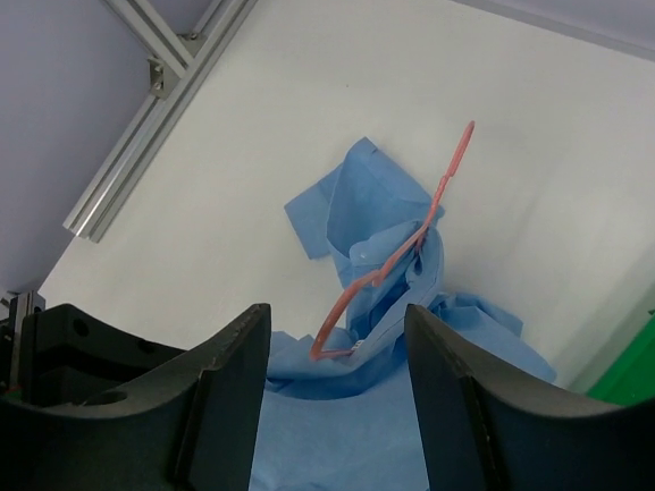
Of the point at 450,272 and the point at 56,347, the more distant from the viewpoint is the point at 450,272.
The image puts the point at 179,35 at a depth of 675 millimetres.
The point at 419,75 sits 629 millimetres from the camera.
Measured point to point, the point at 450,272 and the point at 52,161 are 557 millimetres apart.
The point at 309,233 lies at roughly 594 millimetres from the camera.
From where the picture was taken, the point at 236,84 is about 702 millimetres away.
The point at 52,161 sits 623 millimetres from the camera.
